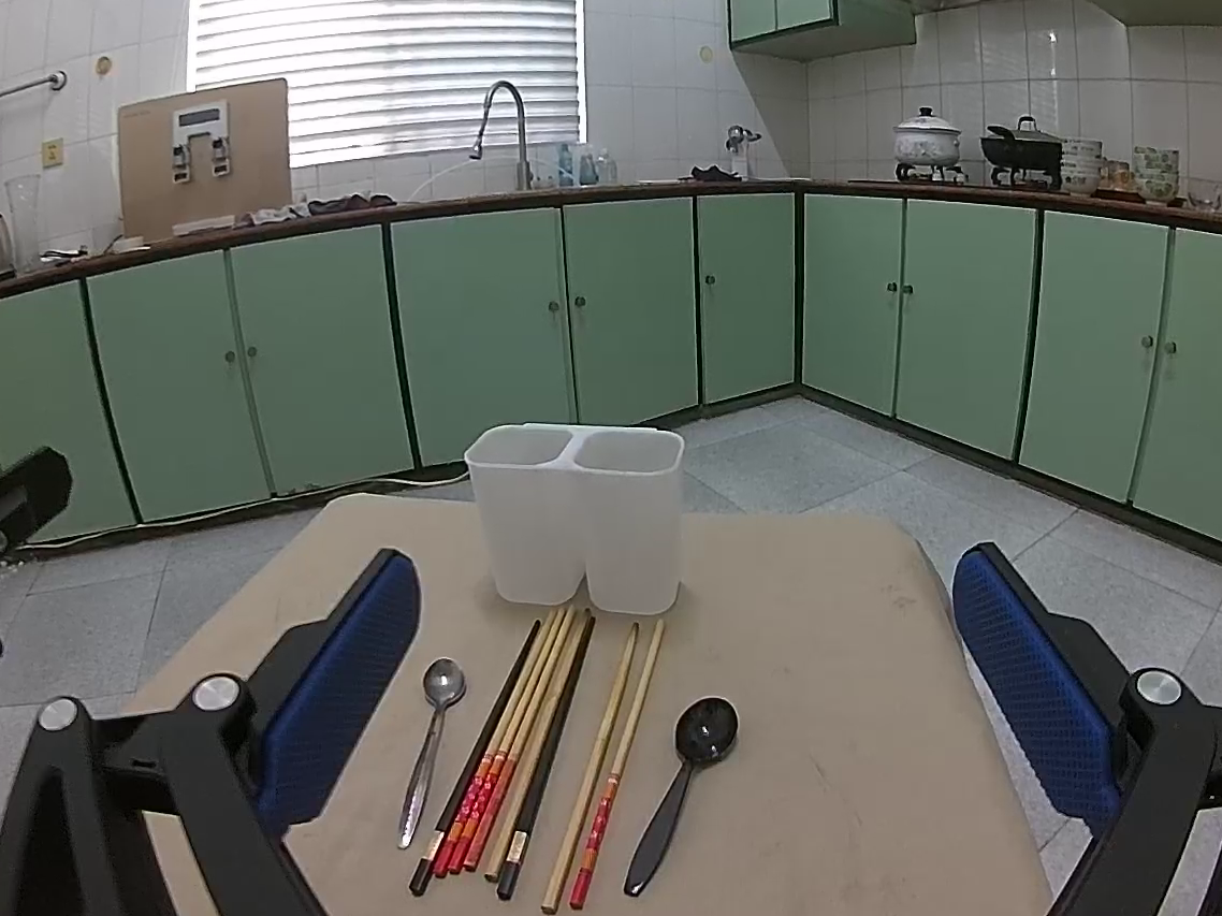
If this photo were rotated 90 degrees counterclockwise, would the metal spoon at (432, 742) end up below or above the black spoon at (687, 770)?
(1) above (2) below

(2) below

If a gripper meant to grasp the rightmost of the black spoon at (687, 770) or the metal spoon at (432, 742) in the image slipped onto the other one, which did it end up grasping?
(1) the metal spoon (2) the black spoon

(1) the metal spoon

